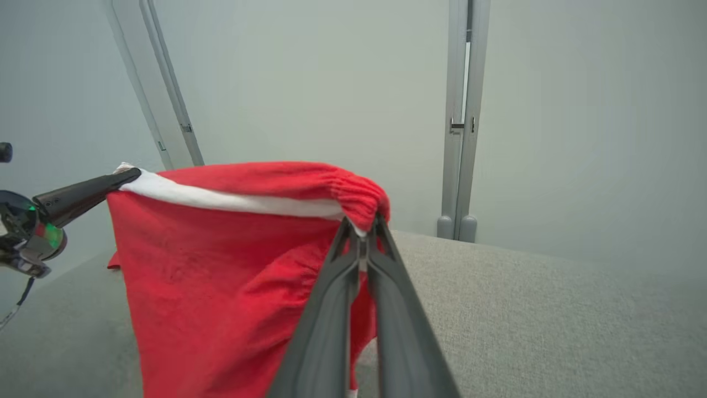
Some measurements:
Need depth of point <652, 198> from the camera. about 464 millimeters
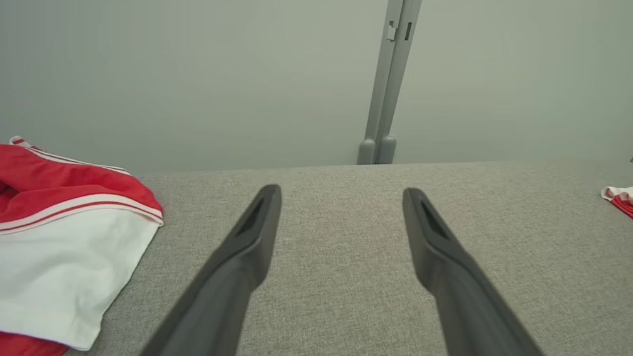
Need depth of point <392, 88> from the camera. about 611 millimeters
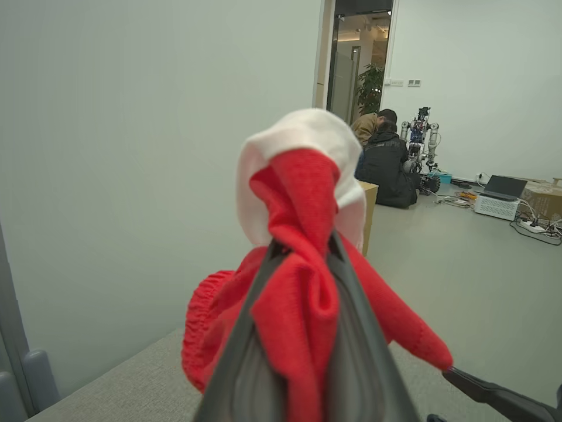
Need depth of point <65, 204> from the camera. about 522 millimeters
